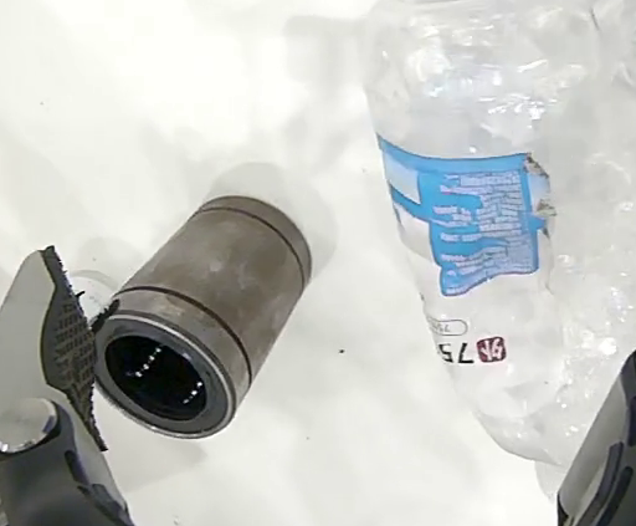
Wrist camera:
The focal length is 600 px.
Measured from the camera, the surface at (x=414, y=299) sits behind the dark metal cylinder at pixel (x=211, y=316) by 43 mm.
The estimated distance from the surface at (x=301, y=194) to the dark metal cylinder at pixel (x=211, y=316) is 57 mm.
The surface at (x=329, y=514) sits 326 mm from the camera.
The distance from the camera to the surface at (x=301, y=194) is 217 mm.
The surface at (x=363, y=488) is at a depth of 304 mm.
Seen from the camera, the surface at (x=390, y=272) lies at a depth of 224 mm.
